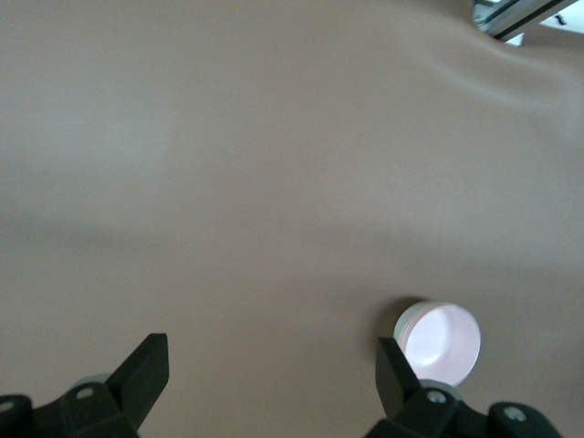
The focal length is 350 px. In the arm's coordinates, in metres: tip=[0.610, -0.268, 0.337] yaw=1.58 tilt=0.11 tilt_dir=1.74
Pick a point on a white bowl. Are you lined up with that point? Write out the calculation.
White bowl: at (436, 335)
Going straight down, the gripper lands at: (261, 250)
Gap right in the image ≈ 0.244 m
Gap up in the image ≈ -0.125 m
Image right, in the arm's axes = (cos(yaw), sin(yaw)) = (cos(1.58), sin(1.58)) = (-0.009, 1.000)
Image up, in the arm's axes = (-sin(yaw), cos(yaw)) = (-1.000, -0.009)
Move = gap right × image right + gap up × image up = 0.244 × (-0.009, 1.000) + (-0.125) × (-1.000, -0.009) = (0.123, 0.245) m
Target = tip + move = (0.610, -0.268) + (0.123, 0.245) = (0.733, -0.023) m
Distance to move = √(0.123² + 0.245²) = 0.274 m
Lined up (within 0.02 m)? 0.274 ≥ 0.02, so no
